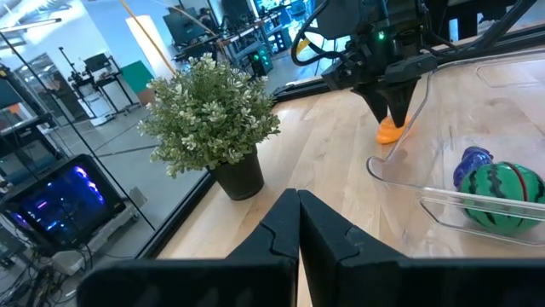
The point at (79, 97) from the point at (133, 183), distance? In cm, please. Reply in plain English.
approx 299 centimeters
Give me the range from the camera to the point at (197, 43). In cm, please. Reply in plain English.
About 441 centimeters from the camera.
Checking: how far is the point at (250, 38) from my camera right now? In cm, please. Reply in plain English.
471 centimeters, roughly.
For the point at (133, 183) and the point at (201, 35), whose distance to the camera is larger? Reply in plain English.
It would be the point at (201, 35).
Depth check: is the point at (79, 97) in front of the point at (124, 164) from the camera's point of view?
no
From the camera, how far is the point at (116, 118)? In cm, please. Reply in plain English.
That's 515 centimeters.
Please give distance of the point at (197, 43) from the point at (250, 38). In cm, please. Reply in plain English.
Roughly 91 centimeters.
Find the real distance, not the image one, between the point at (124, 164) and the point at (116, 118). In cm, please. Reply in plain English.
Around 196 centimeters, point to point.
